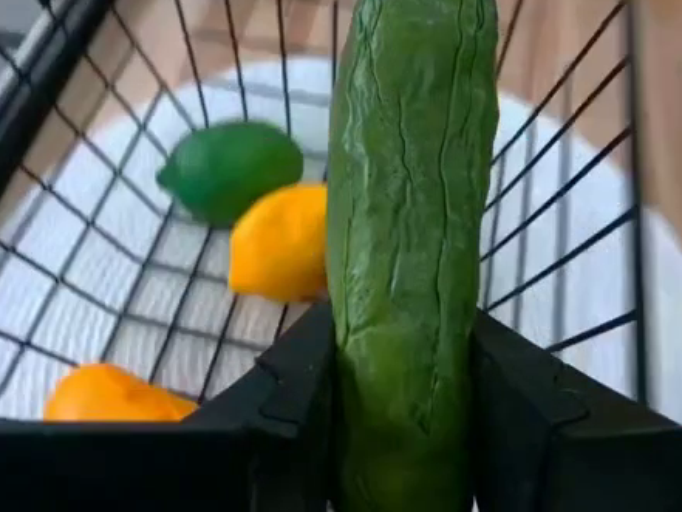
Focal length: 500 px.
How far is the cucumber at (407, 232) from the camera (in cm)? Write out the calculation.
Physical size: about 2.7 cm
Edge pixels: (327, 230), (479, 235)
Size in pixels = sqrt((479 - 327)^2 + (235 - 230)^2) = 152 px
Distance from the camera = focal length * physical size / size in pixels = 500 * 2.7 / 152 = 8.9 cm
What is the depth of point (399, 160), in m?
0.085
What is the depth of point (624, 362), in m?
0.234
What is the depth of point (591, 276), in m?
0.255
